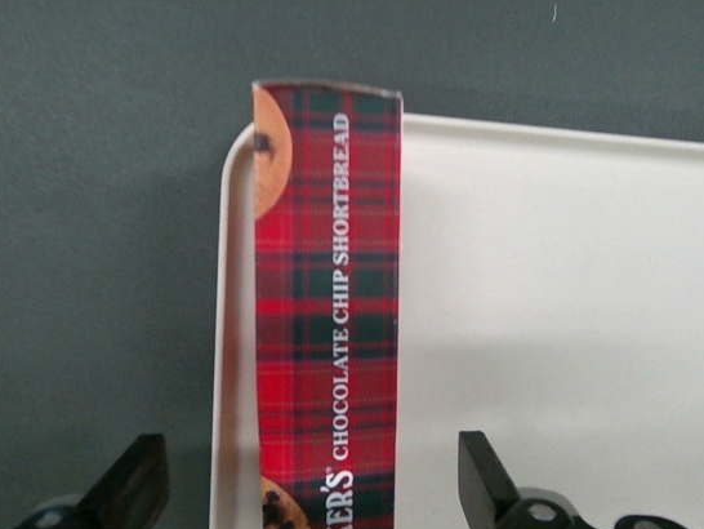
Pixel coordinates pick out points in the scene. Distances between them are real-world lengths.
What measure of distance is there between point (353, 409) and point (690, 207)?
0.713ft

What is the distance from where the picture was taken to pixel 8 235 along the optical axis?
0.653 ft

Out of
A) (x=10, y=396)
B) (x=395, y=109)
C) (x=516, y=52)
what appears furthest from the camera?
(x=516, y=52)

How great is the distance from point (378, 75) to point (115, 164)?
0.12 m

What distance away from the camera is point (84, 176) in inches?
8.01

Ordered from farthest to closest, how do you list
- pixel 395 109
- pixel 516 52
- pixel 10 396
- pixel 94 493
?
pixel 516 52
pixel 10 396
pixel 395 109
pixel 94 493

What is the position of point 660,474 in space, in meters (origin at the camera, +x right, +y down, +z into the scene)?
(0.158, 0.107, 0.254)

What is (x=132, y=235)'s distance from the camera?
208 mm

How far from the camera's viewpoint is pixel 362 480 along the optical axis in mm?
139

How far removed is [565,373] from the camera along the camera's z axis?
0.24m

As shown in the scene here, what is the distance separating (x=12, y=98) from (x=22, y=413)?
128 millimetres

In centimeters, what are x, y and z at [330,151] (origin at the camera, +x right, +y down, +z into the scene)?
(-0.6, -3.0, 13.2)

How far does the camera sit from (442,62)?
0.23m

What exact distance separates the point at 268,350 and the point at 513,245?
147 millimetres

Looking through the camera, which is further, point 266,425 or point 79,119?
point 79,119

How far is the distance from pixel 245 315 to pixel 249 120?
84 millimetres

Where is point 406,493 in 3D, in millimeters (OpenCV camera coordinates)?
(25, 107, 230)

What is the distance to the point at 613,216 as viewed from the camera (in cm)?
24.6

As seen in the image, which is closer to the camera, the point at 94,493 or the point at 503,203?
the point at 94,493

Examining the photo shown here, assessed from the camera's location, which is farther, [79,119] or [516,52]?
[516,52]

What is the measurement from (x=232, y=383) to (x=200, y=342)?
0.89 inches

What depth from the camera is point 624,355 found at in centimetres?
24.9

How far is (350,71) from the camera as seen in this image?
22.2cm
